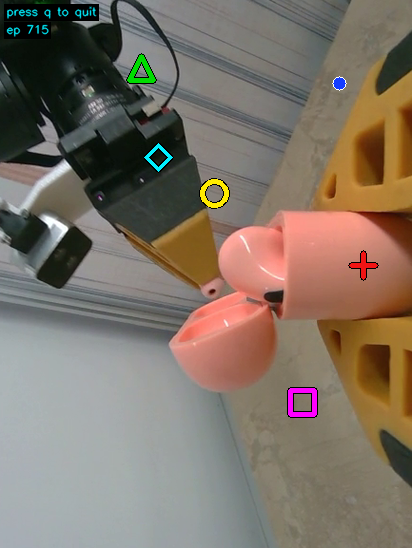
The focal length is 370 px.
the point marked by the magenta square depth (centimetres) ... 49.8
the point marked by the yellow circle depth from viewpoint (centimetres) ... 77.5
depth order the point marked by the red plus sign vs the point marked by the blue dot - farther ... point marked by the blue dot
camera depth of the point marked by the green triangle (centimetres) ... 63.7
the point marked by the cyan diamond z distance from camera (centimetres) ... 21.4
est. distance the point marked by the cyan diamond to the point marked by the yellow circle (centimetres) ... 57.3
